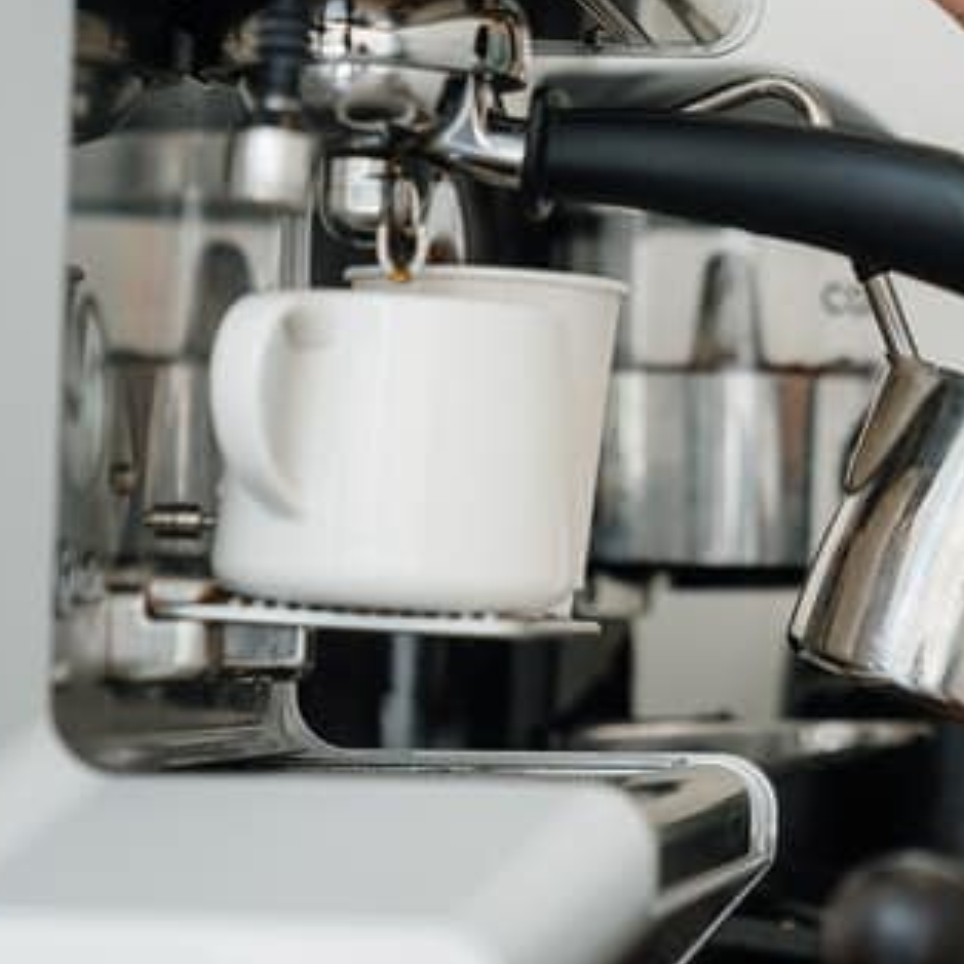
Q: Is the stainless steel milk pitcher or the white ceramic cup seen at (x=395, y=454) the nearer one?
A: Closer: the white ceramic cup
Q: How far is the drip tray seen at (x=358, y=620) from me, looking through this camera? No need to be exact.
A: I'd say 1155 millimeters.
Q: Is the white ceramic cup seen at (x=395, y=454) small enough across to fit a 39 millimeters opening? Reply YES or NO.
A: NO
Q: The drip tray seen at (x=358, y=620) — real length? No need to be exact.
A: About 123 millimeters, I think.
